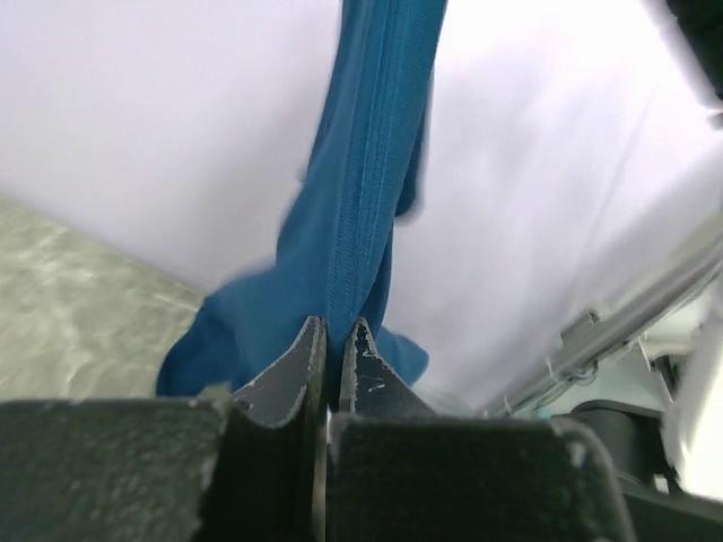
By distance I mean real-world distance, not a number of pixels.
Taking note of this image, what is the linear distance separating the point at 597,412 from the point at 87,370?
57.5cm

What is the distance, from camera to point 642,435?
33.5 centimetres

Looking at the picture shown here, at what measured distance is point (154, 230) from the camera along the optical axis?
0.696 m

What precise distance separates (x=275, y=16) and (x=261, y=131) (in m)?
0.136

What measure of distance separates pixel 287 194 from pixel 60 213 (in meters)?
0.389

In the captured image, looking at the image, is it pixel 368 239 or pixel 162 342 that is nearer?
pixel 368 239

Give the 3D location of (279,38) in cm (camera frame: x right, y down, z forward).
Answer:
(-9.2, -26.8, 50.0)

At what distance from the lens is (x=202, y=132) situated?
1.916 feet

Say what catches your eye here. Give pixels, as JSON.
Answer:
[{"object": "cloth", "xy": [367, 168]}]

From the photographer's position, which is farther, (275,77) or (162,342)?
(162,342)

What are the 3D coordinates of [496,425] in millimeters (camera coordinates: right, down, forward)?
(10, 11, 33)

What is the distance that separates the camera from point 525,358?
0.727 metres

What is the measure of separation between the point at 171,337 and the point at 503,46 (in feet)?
1.871

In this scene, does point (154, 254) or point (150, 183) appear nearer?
point (150, 183)

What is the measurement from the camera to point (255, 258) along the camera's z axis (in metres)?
0.694

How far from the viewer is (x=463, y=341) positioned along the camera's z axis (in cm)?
72.9

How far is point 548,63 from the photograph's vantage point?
18.50 inches

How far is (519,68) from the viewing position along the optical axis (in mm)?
477
